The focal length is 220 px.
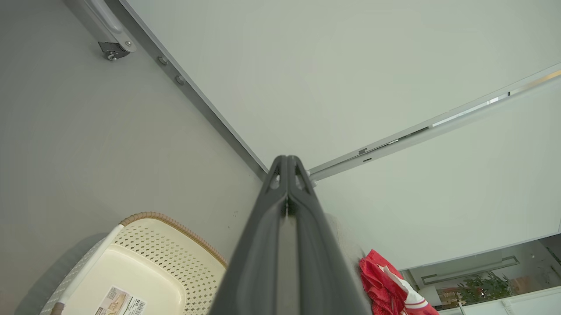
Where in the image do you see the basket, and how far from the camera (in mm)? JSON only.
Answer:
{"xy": [131, 267], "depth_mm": 445}

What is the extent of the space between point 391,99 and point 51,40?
3.227 ft

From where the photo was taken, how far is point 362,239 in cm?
120.5

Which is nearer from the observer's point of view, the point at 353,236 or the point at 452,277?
the point at 353,236

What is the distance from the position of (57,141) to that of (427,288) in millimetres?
5897

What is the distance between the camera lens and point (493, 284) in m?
3.698

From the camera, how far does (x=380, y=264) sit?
65.4 cm

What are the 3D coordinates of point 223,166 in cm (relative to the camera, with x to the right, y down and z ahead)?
(-22.5, 6.2, 84.7)

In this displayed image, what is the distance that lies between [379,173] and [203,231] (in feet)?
2.409

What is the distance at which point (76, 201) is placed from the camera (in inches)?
16.61

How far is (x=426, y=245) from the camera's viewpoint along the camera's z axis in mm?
1185

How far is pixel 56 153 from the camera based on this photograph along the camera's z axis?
423 mm

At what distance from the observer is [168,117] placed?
2.339 feet

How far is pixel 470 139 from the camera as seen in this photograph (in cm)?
79.5

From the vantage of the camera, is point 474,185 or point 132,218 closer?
point 132,218

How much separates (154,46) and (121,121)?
1.198 ft

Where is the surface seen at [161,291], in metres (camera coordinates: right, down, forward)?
(-0.273, 0.324, 0.479)

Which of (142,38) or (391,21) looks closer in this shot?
(391,21)

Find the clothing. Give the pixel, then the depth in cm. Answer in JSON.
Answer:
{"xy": [385, 288], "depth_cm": 57.5}
